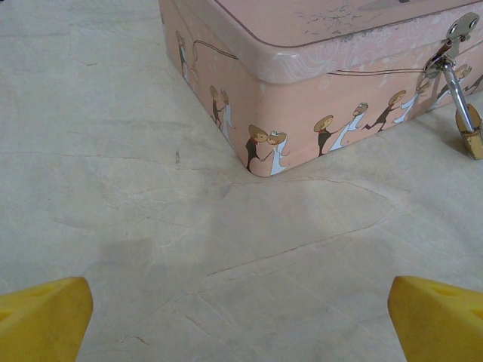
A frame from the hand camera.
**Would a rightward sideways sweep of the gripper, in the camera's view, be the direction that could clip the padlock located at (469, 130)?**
yes

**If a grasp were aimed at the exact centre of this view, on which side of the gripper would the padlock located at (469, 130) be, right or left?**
right

